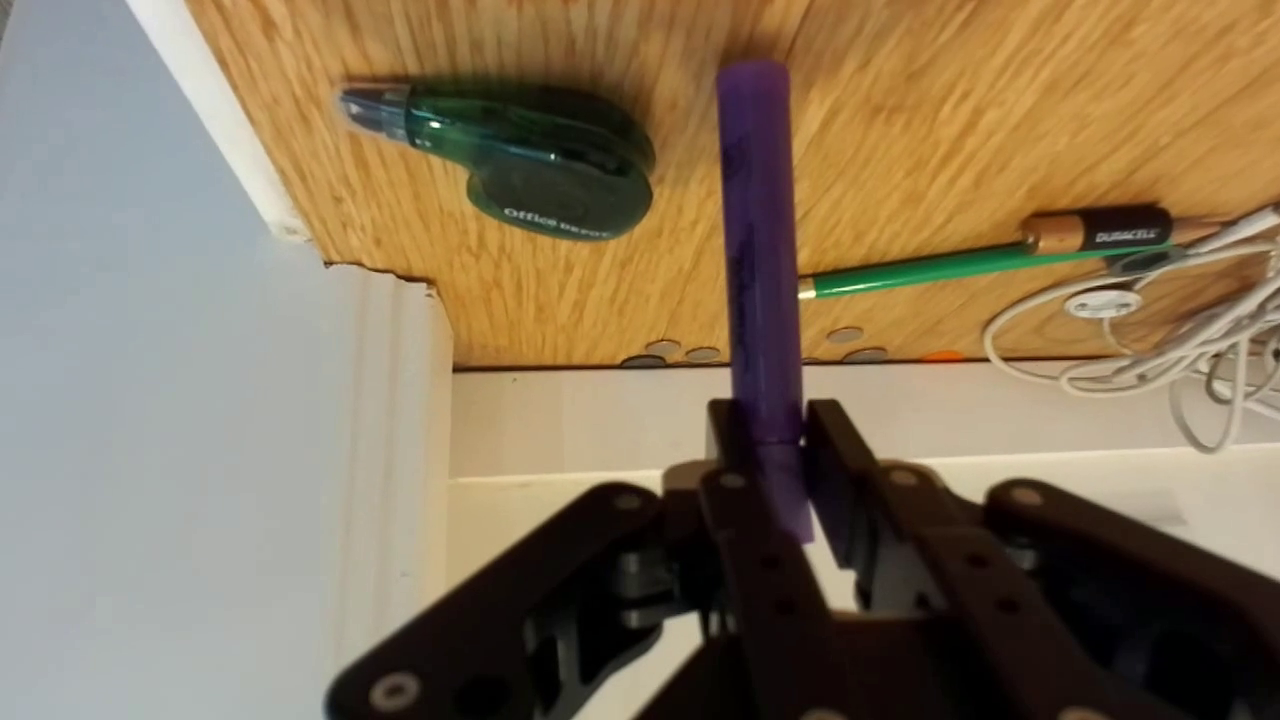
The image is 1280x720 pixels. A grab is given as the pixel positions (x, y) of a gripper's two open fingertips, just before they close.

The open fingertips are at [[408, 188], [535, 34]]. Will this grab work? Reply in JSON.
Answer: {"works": true}

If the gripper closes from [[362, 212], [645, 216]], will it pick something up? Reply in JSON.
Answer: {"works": false, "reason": "misses"}

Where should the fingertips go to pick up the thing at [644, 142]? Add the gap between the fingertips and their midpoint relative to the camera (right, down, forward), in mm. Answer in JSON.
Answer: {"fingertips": [[350, 145], [673, 146]], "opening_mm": 89, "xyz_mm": [-37, -62, 205]}

